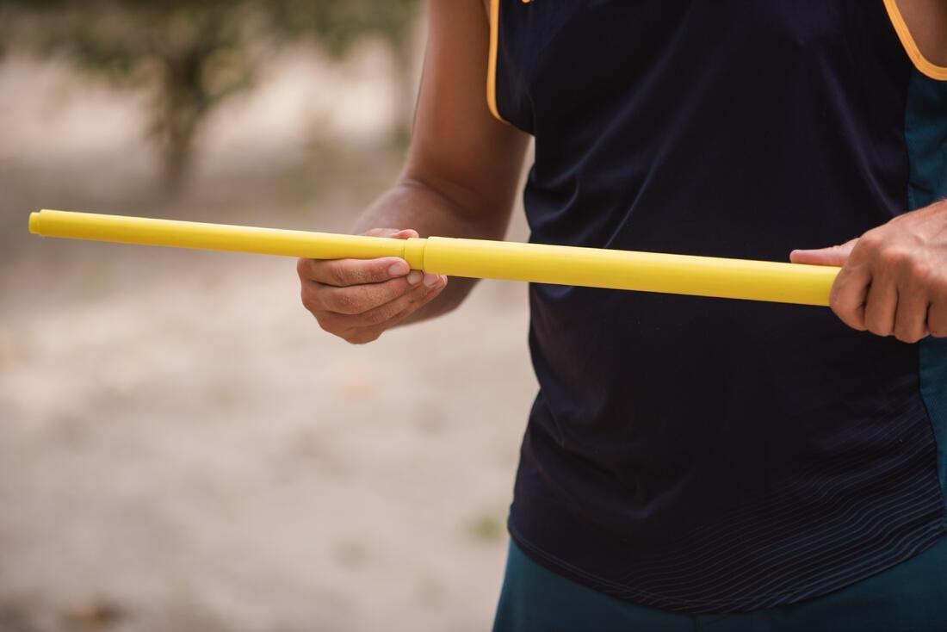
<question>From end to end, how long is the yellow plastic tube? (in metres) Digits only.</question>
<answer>0.62</answer>
